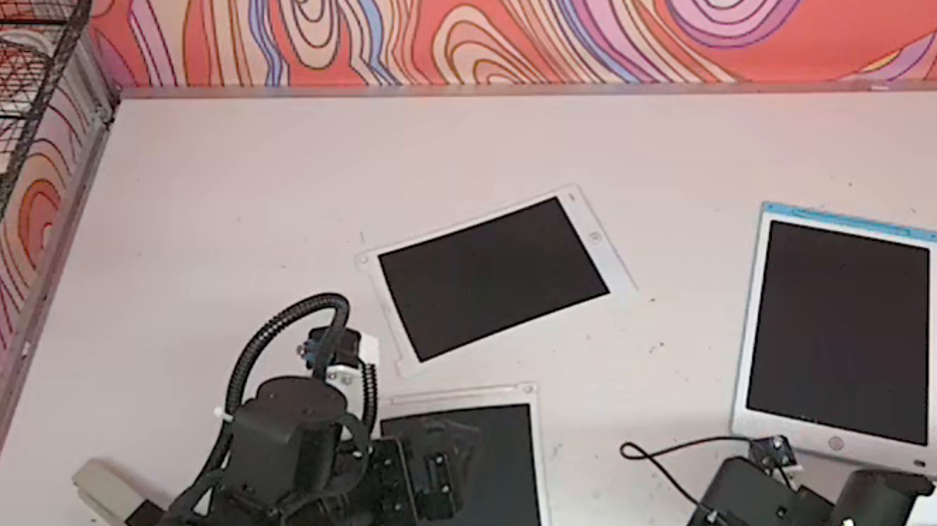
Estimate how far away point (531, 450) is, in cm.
94.0
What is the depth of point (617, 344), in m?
1.02
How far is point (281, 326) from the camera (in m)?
0.61
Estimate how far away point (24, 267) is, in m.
1.10
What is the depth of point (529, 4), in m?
1.18
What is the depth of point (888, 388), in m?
0.97
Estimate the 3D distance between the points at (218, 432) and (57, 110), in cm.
70.2
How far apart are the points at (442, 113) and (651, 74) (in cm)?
26.0
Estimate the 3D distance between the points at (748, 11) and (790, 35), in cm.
6.3
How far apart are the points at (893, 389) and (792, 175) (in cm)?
28.2
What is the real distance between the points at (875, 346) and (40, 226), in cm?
89.5
